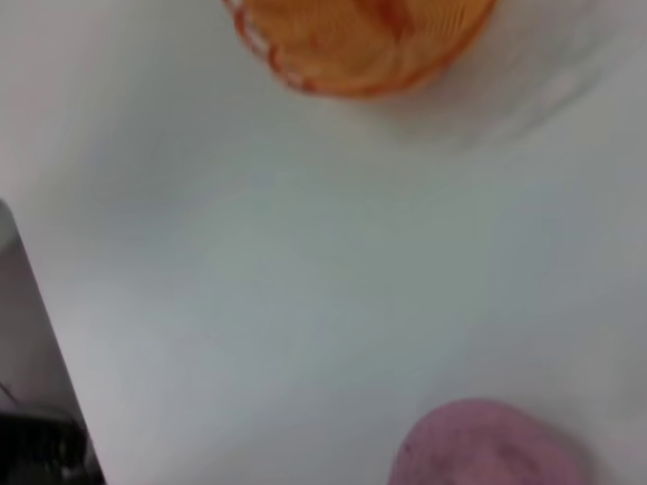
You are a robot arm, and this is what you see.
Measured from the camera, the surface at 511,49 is 355 mm away.
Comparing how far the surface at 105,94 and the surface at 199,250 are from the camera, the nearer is the surface at 199,250.
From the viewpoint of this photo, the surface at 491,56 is 359 mm away.
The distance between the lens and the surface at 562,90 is 341 mm.
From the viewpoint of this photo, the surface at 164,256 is 405 mm away.
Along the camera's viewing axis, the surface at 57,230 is 444 mm out.
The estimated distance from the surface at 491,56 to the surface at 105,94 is 264 mm.
